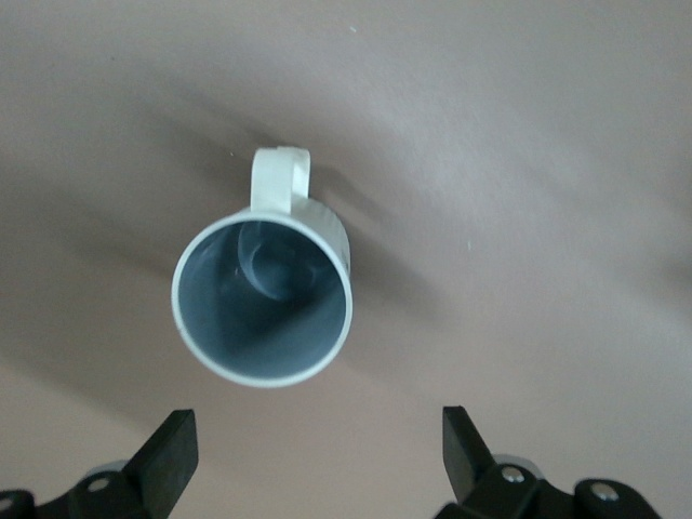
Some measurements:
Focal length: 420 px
### how far away is the cup at [263, 297] from the camera in this shot
27.4 cm

### How far from the cup at [263, 297] is point [144, 394]?
12.5 cm

### Check the photo: how much farther is point [543, 350] than point [523, 52]?
5.4 cm

